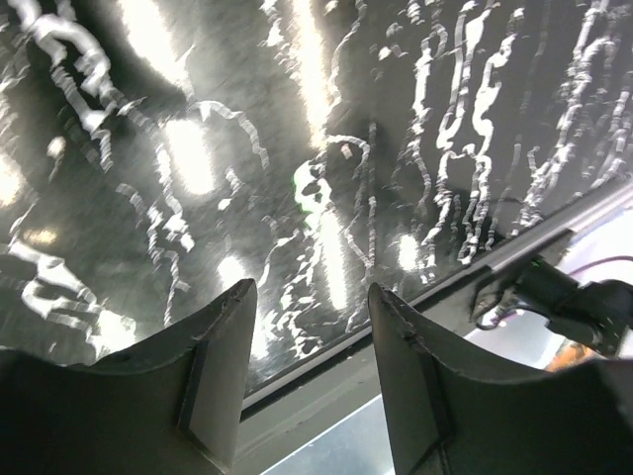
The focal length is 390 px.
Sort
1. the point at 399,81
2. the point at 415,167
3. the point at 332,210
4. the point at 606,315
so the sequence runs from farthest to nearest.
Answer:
1. the point at 606,315
2. the point at 415,167
3. the point at 332,210
4. the point at 399,81

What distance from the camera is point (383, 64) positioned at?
0.245 m

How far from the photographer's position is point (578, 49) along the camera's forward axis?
1.137ft

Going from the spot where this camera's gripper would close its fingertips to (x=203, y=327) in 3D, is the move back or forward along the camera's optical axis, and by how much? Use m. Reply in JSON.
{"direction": "back", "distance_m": 0.054}

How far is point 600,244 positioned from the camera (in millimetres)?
677

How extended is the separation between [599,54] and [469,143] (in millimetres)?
173

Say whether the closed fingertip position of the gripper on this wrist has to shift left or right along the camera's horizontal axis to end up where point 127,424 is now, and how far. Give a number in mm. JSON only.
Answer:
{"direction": "left", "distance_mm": 25}

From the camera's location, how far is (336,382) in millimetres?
431

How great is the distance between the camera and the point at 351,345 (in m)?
0.412

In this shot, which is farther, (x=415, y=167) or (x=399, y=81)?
(x=415, y=167)

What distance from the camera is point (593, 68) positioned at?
37.7 centimetres

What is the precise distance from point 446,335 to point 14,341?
0.236 meters

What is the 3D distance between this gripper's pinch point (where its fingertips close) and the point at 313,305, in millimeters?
192

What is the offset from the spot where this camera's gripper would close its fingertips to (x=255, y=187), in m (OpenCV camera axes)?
(-0.037, -0.053, 0.094)

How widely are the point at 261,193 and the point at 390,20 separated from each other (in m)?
0.131

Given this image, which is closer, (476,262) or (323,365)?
(323,365)

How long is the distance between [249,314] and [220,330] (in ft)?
0.134

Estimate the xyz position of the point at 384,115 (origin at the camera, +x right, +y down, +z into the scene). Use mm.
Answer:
(46, -87, 267)

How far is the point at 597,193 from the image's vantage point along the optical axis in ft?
1.815

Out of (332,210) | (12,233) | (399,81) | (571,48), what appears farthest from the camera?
(571,48)

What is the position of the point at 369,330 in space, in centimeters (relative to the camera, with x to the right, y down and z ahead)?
(5.5, 9.5, 41.5)

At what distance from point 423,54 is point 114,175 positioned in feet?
0.680

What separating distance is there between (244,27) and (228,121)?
47 mm

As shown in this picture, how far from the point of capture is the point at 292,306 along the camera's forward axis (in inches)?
12.76

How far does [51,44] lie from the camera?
15.6 cm

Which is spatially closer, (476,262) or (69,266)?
(69,266)

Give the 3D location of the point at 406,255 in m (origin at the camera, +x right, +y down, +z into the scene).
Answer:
(0.085, 0.014, 0.374)
